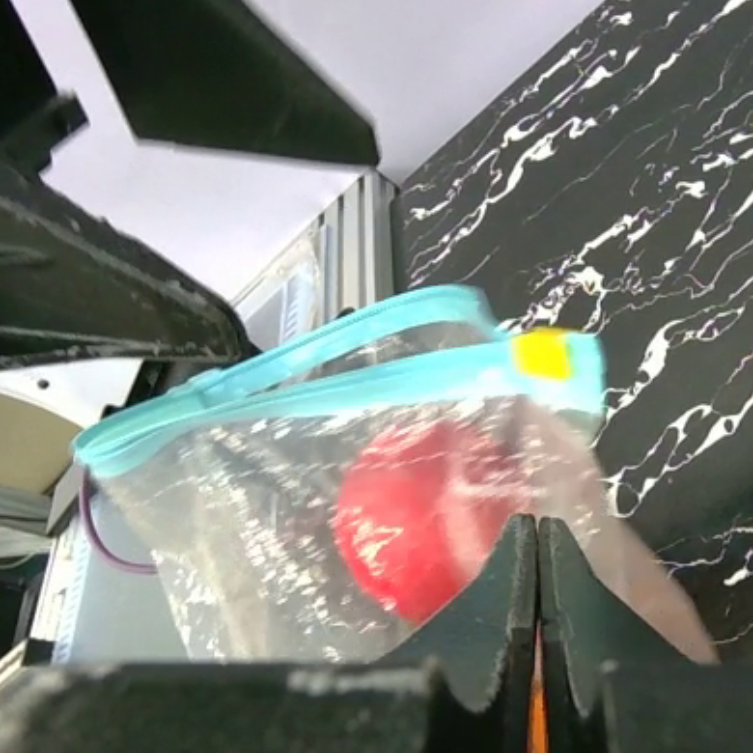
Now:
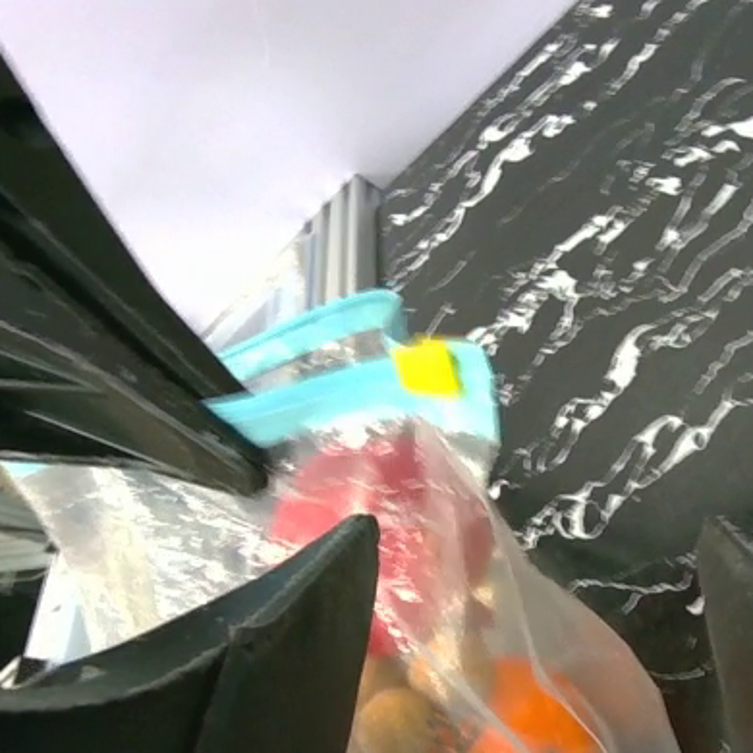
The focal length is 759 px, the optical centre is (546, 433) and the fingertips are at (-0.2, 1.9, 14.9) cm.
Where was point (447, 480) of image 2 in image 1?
[556, 453]
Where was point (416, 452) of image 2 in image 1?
[525, 428]
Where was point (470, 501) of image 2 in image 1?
[577, 472]
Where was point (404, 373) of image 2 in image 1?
[519, 357]
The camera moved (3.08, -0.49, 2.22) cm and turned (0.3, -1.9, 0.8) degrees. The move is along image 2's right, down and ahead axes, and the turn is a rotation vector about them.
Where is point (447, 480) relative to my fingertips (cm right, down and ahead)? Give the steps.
Same point in image 1: (556, 453)
Lens distortion: small
With the camera's turn undone = (556, 453) rotated by (-0.3, 1.9, -0.8) degrees = (582, 457)
Disparity in x = 582 - 447 = 135 px
Pixels from centre = 582 - 546 = 36 px
Depth = (focal length × move right - pixels from centre × move ahead) / disparity = (759 × 3.08 - 36 × 2.22) / 135 = (2337.72 - 79.92) / 135 = 2257.8 / 135 = 16.7 cm
Right of the camera = (x - centre x) × depth / focal length = (447 - 546) × 16.7 / 759 = -2.2 cm
Down from the camera = (y - centre y) × depth / focal length = (480 - 433) × 16.7 / 759 = 1.0 cm
Offset = (right, down, depth) - fingertips = (-2.2, 1.0, 16.7) - (-0.2, 1.9, 14.9) = (-2.0, -0.9, 1.8) cm
Would closing now pinch that exact spot? no
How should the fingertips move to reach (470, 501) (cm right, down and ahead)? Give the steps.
Same point in image 1: (577, 472)
Lens distortion: small
With the camera's turn undone = (577, 472) rotated by (-0.3, 1.9, -0.8) degrees = (603, 475)
Disparity in x = 603 - 470 = 133 px
Pixels from centre = 603 - 546 = 57 px
Depth = (focal length × move right - pixels from centre × move ahead) / disparity = (759 × 3.08 - 57 × 2.22) / 133 = (2337.72 - 126.54) / 133 = 2211.18 / 133 = 16.6 cm
Right of the camera = (x - centre x) × depth / focal length = (470 - 546) × 16.6 / 759 = -1.7 cm
Down from the camera = (y - centre y) × depth / focal length = (501 - 433) × 16.6 / 759 = 1.5 cm
Offset = (right, down, depth) - fingertips = (-1.7, 1.5, 16.6) - (-0.2, 1.9, 14.9) = (-1.5, -0.4, 1.7) cm
Would closing now pinch that exact spot? maybe
